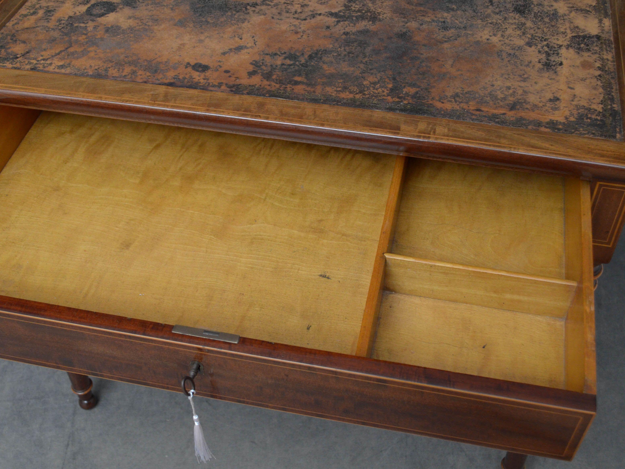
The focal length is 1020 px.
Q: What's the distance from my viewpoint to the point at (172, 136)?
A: 137 centimetres
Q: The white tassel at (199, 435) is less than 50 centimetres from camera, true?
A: no
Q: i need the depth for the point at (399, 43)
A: 126 centimetres
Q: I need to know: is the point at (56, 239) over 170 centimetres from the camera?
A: no
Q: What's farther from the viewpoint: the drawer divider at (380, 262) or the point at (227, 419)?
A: the point at (227, 419)
